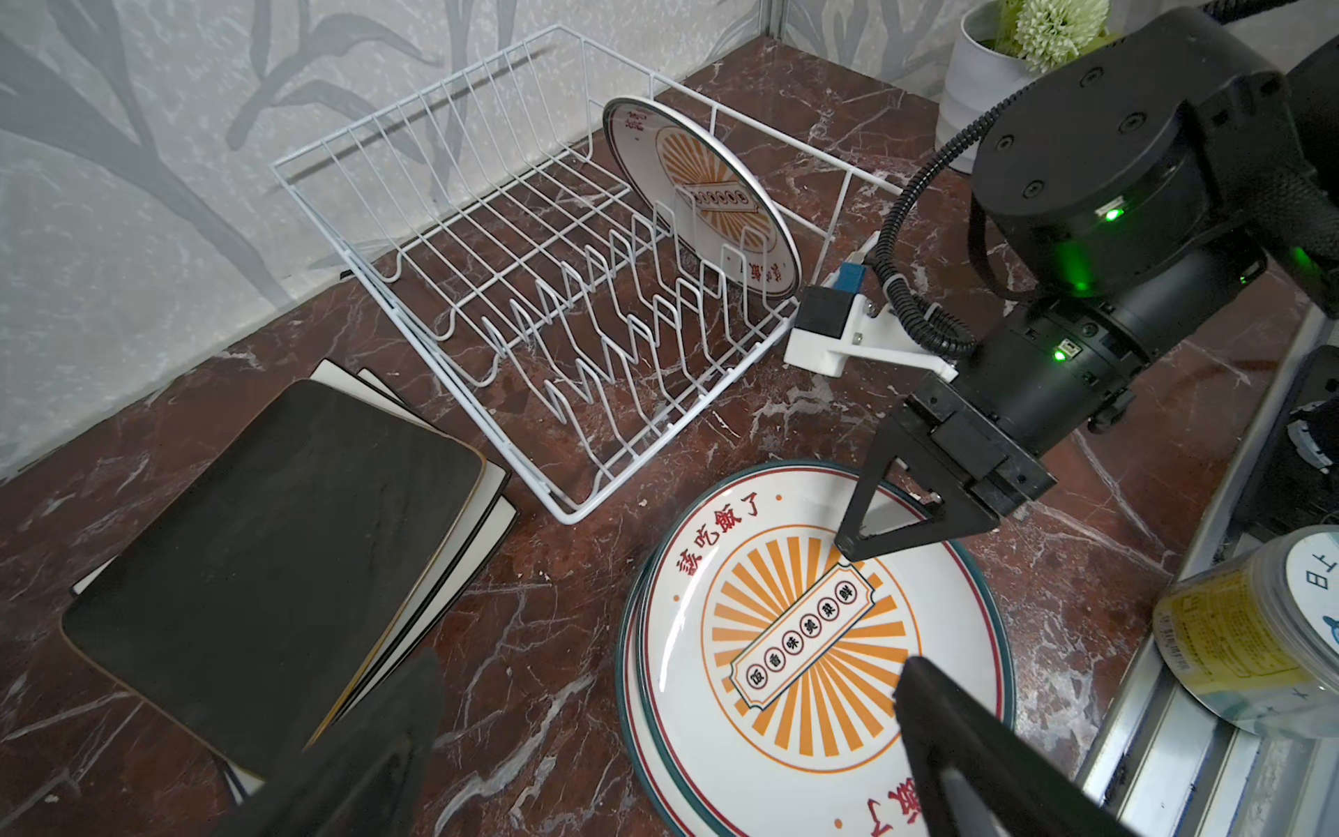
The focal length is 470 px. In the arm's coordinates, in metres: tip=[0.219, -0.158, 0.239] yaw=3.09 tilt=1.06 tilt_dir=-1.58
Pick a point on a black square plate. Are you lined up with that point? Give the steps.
Black square plate: pixel (276, 552)
Where the gripper would land if it went straight down: (686, 732)
Error right in the picture: about -0.273 m
Error up in the picture: about 0.098 m
Picture right, in the arm's axes = (cos(yaw), sin(yaw)) = (cos(3.09), sin(3.09)) = (-0.999, 0.052)
Picture up, in the arm's axes = (-sin(yaw), cos(yaw)) = (-0.052, -0.999)
Move = error right * picture right + error up * picture up = -0.273 * (-0.999, 0.052) + 0.098 * (-0.052, -0.999) = (0.268, -0.112) m
New position = tip + move = (0.219, -0.158) + (0.268, -0.112) = (0.487, -0.270) m
Length of the move = sqrt(0.268^2 + (-0.112)^2) = 0.290 m
Lined up (within 0.02 m)? 0.290 >= 0.02, so no
